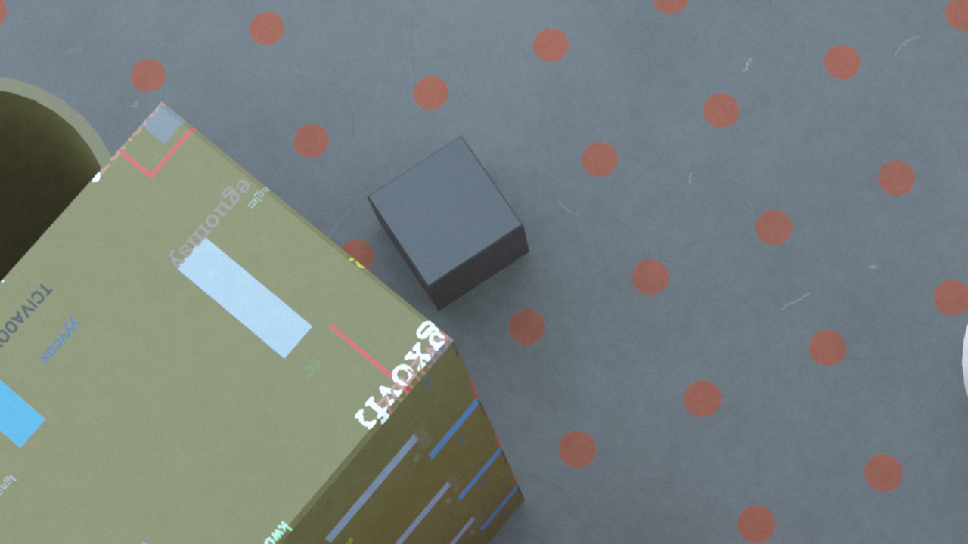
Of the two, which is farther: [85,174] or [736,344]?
[736,344]

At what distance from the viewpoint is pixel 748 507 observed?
0.504 meters

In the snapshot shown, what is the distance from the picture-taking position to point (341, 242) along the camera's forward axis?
527mm

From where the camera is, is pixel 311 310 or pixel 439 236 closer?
pixel 311 310

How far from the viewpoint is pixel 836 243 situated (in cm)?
51.8

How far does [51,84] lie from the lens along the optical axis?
1.783ft

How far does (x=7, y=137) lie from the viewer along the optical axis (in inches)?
18.12

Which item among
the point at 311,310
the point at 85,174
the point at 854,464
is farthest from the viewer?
the point at 854,464

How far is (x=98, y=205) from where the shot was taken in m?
0.320

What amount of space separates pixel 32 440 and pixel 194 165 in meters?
0.050

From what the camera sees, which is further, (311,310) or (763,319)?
(763,319)

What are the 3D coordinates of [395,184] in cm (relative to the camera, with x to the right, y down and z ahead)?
(-2.2, -2.1, 50.1)

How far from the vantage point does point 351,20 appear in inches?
21.31

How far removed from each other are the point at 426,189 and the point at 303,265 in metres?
0.186

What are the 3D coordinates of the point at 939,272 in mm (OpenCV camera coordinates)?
(115, 0, 514)

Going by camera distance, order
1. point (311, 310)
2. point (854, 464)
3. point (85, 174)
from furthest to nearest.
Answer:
point (854, 464) → point (85, 174) → point (311, 310)

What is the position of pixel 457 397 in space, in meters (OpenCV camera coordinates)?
(-0.004, 0.021, 0.345)

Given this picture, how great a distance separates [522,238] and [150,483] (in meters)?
0.210

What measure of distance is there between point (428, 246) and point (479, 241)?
1.3 centimetres

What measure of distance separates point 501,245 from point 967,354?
11.8cm

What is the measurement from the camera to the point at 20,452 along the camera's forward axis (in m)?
0.312

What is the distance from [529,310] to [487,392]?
0.024m

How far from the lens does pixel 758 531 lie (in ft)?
1.649
